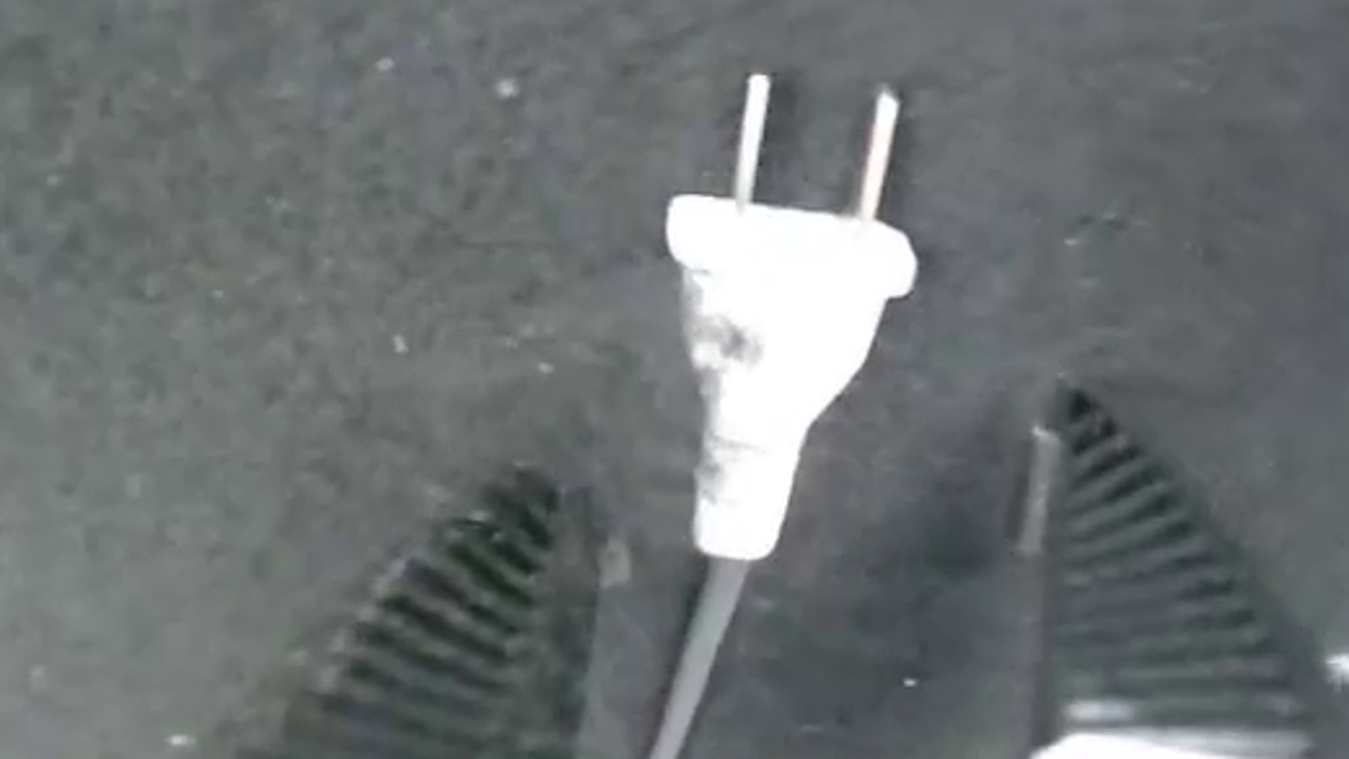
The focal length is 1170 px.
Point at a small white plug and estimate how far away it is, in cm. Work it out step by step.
Position in the image: (788, 288)
Edge pixels: (685, 323), (884, 305)
Size in the image = sqrt((884 - 685)^2 + (323 - 305)^2) = 200 px
Physical size ≈ 2.1 cm
Depth = focal length * physical size / size in the image = 1170 * 2.1 / 200 = 12.3 cm
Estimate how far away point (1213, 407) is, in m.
0.14
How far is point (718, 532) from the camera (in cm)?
13.4
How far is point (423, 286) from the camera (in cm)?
12.3
